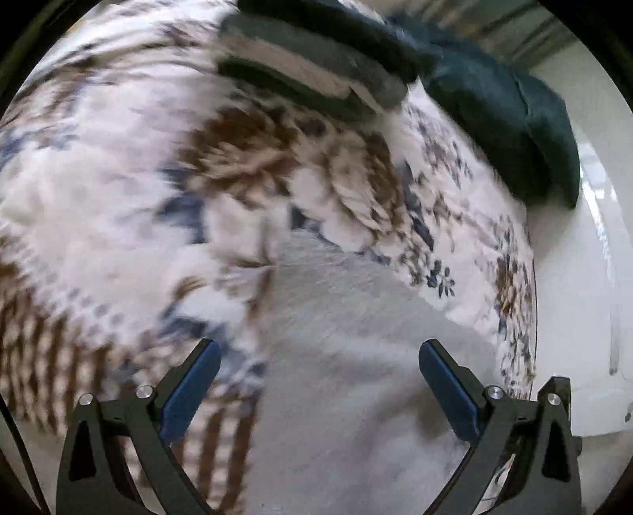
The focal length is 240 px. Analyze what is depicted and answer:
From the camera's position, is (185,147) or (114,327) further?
(185,147)

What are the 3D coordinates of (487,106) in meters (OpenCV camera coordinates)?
(0.494, -0.470, 0.440)

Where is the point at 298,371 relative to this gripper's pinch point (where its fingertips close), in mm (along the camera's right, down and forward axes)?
(-15, 57, 77)

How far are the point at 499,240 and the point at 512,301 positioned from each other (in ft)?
0.49

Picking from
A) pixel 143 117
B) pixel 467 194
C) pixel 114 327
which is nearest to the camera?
pixel 114 327

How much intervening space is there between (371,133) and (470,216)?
25.7 cm

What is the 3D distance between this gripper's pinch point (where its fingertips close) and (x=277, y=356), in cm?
9.3

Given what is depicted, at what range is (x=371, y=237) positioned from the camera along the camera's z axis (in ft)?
0.94

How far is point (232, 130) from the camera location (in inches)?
9.33

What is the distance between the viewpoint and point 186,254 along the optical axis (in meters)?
0.20

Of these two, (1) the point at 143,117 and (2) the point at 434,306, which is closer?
(1) the point at 143,117

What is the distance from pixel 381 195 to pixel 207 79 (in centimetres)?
30.2

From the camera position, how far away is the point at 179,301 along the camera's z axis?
7.25 inches

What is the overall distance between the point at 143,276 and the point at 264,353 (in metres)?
0.13

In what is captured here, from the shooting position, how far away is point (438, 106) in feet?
1.66

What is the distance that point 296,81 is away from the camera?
0.861 feet

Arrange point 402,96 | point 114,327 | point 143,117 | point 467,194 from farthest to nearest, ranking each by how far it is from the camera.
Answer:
point 467,194
point 402,96
point 143,117
point 114,327

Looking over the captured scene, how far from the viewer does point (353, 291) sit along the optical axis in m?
0.25

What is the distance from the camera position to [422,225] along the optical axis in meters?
0.33

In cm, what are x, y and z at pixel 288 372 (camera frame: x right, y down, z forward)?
(-2.4, 9.2, 20.4)

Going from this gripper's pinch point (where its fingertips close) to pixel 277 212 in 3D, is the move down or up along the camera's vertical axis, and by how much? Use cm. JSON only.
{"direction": "up", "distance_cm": 9.4}

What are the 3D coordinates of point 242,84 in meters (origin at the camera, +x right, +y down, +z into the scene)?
(-0.104, -0.264, 0.257)

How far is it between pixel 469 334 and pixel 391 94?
37.7cm

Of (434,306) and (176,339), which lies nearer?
(176,339)

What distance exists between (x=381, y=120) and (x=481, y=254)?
31.4 cm

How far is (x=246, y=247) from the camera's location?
220 millimetres

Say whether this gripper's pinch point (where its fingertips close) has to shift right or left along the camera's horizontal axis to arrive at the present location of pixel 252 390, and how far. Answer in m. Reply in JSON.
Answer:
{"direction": "left", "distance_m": 0.056}
